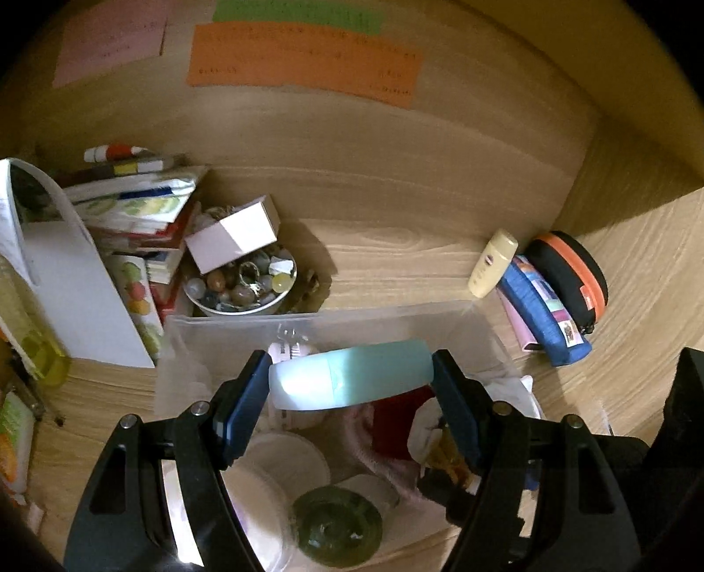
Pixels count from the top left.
Between the spot at pixel [238, 126] and the spot at pixel [206, 206], the one closer to the camera is the spot at pixel [238, 126].
The Euclidean distance from the spot at pixel [332, 209] to the spot at pixel [238, 126] measures 13.1 centimetres.
Of the spot at pixel [355, 127] and the spot at pixel [263, 86], the lower depth value goes to the spot at pixel [263, 86].
